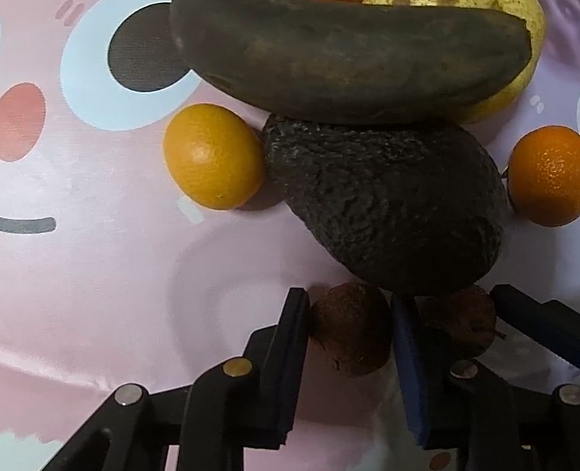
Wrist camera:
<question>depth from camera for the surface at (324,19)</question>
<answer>About 7.2 centimetres</answer>
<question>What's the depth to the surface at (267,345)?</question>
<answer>About 9.7 centimetres</answer>
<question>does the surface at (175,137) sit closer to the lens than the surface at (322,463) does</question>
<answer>Yes</answer>
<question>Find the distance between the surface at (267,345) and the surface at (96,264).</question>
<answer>About 7.5 centimetres</answer>
